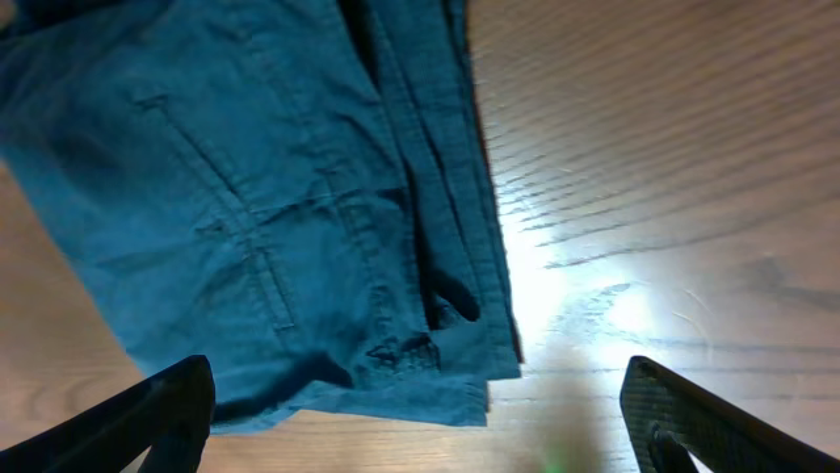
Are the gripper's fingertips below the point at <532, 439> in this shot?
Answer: No.
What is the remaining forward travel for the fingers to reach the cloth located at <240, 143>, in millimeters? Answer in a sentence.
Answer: The cloth located at <240, 143> lies ahead of the gripper tips, along the gripper axis, by 126mm.
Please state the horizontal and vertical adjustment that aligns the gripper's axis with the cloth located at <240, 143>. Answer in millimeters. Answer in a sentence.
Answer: In the tool frame, pointing the fingers straight at the cloth located at <240, 143> calls for a shift of 83mm to the left and 27mm up.
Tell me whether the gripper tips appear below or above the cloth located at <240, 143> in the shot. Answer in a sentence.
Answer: The gripper tips appear below the cloth located at <240, 143> in the shot.
